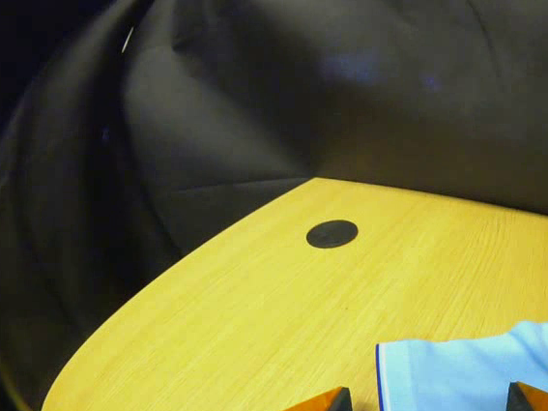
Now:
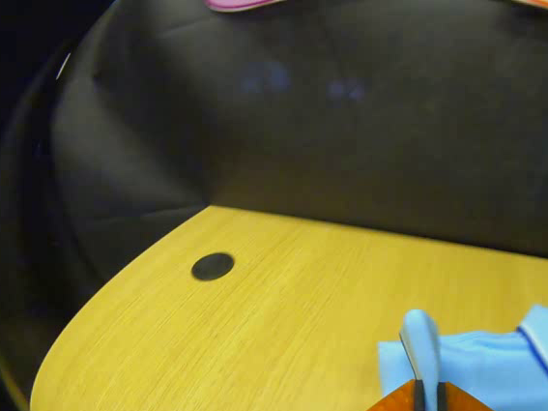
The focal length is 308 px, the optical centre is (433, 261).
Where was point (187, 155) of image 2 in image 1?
[296, 120]
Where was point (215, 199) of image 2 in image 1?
[321, 171]
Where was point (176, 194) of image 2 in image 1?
[277, 164]
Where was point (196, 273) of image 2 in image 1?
[313, 240]
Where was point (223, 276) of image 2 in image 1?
[347, 243]
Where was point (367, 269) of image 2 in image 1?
[515, 244]
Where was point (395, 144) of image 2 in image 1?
[545, 116]
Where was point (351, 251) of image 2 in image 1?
[492, 226]
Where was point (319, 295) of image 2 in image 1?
[469, 267]
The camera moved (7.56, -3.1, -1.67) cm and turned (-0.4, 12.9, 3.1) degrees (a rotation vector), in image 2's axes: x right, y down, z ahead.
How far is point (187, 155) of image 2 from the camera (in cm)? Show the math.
Same point in image 1: (296, 120)
Lens distortion: too large to triangulate
Depth by eye ≈ 28.9 cm
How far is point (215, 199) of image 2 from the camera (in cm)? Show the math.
Same point in image 1: (321, 171)
Lens distortion: too large to triangulate
Depth by eye ≈ 34.3 cm
